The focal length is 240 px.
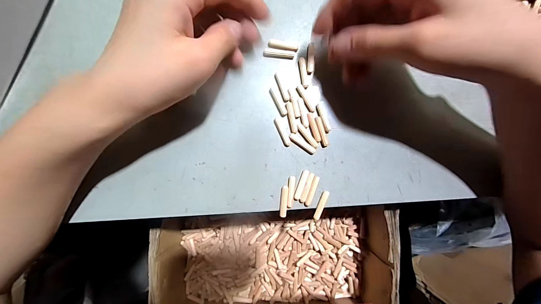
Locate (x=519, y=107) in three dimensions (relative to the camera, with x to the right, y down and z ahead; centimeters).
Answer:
(18.2, -3.3, 17.4)

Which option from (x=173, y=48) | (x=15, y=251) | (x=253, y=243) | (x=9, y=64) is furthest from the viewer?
(x=253, y=243)

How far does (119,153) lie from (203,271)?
239 mm

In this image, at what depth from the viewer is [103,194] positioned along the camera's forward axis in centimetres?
21.9

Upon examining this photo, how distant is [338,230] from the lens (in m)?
0.347

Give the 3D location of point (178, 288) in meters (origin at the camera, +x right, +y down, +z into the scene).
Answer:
(-0.137, 0.204, 0.354)

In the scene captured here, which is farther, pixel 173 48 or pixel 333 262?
pixel 333 262

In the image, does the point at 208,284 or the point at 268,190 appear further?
the point at 208,284

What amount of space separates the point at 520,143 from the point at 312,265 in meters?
0.266

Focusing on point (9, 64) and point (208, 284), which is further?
point (208, 284)

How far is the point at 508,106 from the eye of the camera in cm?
18.1

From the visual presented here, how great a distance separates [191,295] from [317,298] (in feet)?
0.642

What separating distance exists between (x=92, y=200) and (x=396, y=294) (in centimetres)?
34.6

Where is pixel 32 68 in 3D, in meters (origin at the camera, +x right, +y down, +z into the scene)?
(-0.216, -0.076, 0.215)

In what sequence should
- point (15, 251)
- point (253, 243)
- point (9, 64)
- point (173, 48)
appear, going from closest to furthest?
point (173, 48)
point (15, 251)
point (9, 64)
point (253, 243)

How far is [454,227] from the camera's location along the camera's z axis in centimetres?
59.0

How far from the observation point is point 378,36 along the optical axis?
0.536 ft

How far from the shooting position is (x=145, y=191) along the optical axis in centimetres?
22.2

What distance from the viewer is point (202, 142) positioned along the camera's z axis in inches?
8.90

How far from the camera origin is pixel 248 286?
359 millimetres

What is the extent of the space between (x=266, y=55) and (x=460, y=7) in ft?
0.491

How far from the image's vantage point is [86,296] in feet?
2.708

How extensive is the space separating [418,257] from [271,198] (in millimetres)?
632
